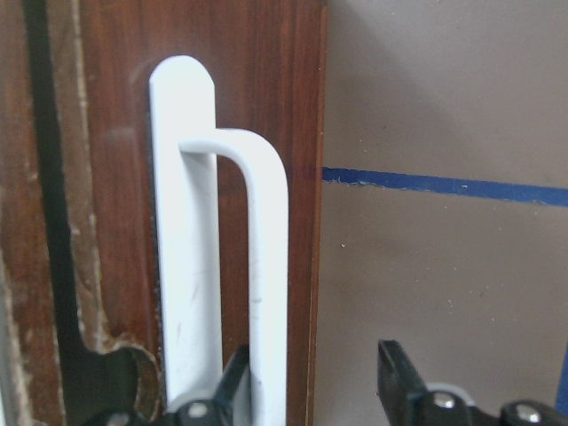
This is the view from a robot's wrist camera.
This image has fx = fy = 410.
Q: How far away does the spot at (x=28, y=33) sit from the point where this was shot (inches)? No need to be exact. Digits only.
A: 4
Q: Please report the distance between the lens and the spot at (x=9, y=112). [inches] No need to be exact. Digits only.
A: 4
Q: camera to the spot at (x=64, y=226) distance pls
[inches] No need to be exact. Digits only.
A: 4
